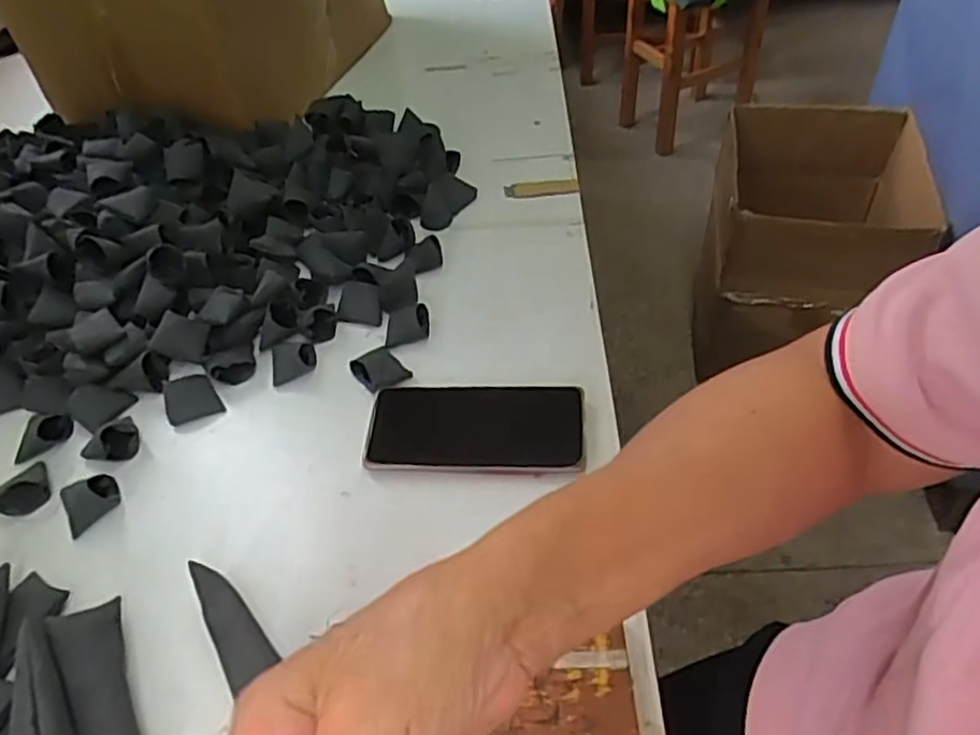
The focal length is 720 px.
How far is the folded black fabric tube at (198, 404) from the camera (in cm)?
57.8
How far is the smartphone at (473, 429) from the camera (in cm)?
54.3
